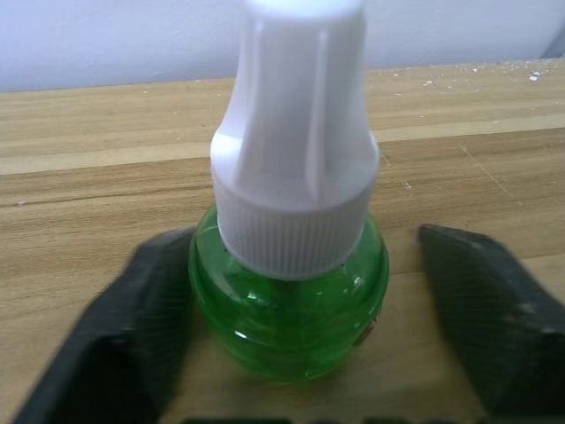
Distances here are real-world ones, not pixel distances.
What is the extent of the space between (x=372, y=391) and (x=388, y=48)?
0.169m

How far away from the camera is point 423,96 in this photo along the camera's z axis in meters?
0.174

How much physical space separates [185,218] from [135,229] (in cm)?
1.6

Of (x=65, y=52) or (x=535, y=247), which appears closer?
(x=535, y=247)

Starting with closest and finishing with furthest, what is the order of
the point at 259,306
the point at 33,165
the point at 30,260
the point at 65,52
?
1. the point at 259,306
2. the point at 30,260
3. the point at 33,165
4. the point at 65,52

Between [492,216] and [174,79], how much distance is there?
0.162m

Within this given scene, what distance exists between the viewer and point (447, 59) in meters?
0.196

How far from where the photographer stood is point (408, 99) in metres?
0.172

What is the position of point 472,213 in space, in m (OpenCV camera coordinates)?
(0.067, 0.000, 0.123)

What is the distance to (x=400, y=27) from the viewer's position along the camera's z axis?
179 millimetres

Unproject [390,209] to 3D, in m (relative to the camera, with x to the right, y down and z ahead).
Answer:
(0.038, -0.001, 0.124)

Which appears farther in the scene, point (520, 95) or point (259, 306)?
point (520, 95)

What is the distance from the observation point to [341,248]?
0.212ft

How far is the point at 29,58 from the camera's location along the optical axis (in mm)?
164

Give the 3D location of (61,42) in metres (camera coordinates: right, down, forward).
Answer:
(-0.103, -0.079, 0.162)

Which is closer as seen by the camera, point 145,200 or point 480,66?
point 145,200

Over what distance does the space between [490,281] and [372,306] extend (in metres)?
0.023

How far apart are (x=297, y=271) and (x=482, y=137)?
128mm

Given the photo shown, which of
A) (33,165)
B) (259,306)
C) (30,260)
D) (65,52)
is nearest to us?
(259,306)

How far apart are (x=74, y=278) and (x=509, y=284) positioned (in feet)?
0.354

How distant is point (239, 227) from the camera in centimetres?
6.1

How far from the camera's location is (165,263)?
7.2cm

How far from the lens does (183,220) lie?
0.115m
